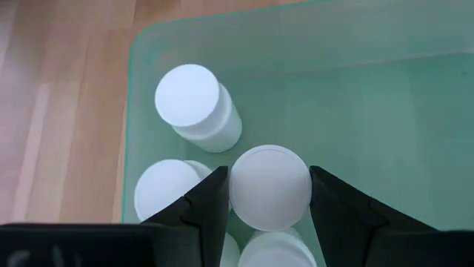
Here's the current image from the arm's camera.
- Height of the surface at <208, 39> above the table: 0mm
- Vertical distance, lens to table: 182mm
